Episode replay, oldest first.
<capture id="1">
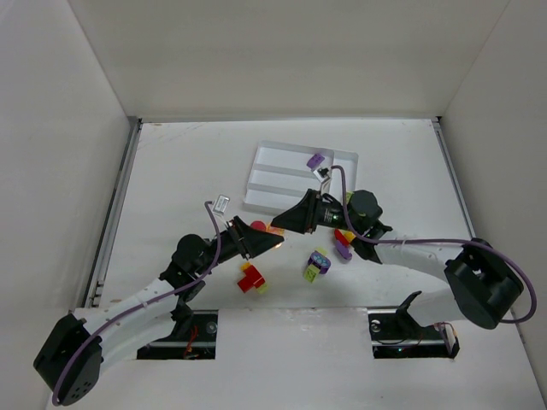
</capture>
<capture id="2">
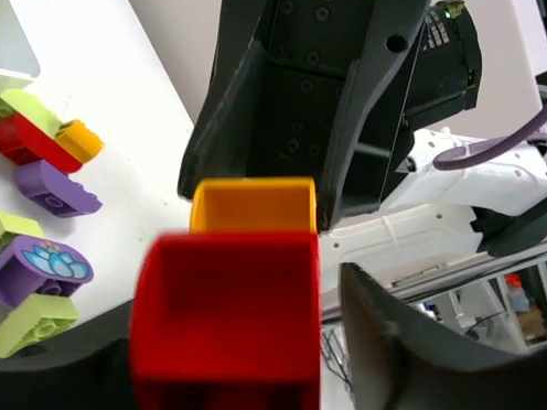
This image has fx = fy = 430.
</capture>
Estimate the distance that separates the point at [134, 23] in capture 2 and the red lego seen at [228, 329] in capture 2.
approximately 71.0 cm
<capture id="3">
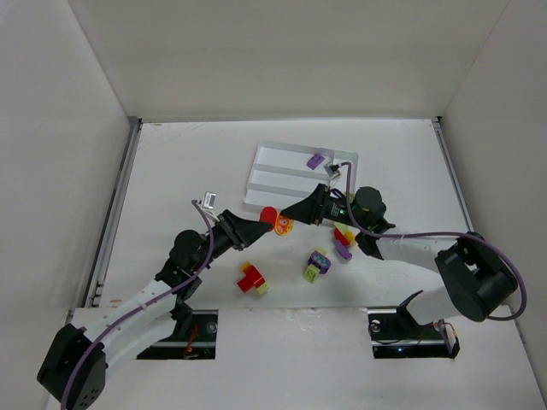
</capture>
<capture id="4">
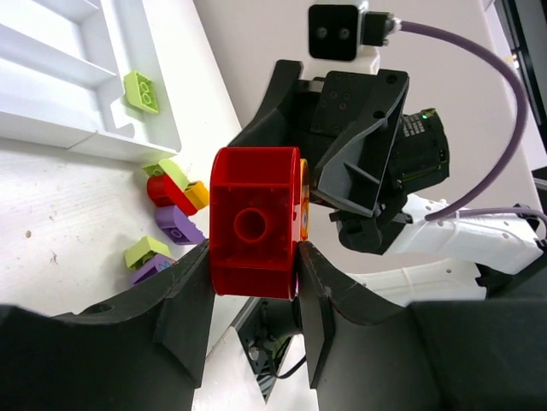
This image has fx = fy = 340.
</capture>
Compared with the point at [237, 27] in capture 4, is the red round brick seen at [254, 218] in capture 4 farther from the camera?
no
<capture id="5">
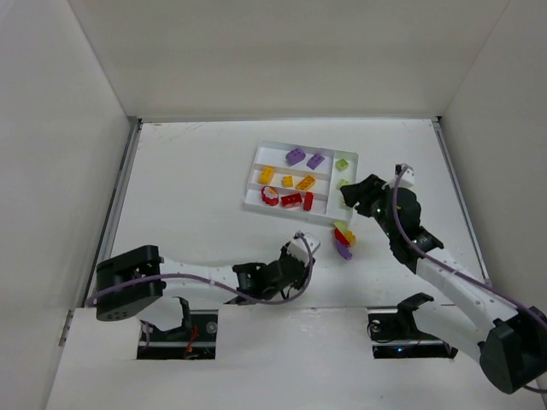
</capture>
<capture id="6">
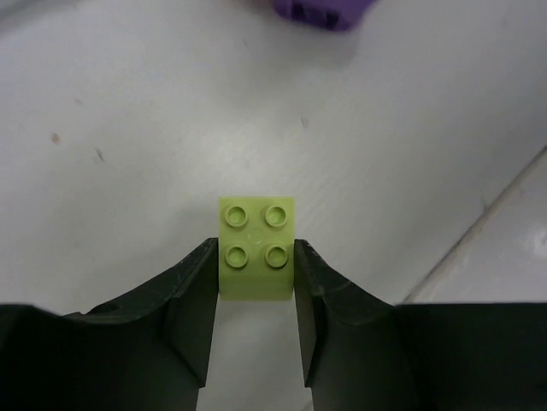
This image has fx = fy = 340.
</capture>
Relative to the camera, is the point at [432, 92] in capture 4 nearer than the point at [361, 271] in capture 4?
yes
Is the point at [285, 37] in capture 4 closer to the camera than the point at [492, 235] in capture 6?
no
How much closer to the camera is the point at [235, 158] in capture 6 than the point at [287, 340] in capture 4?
42.0 cm
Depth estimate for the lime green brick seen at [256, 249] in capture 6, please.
approximately 13.4 cm
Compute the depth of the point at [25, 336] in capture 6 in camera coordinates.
approximately 3.6 cm
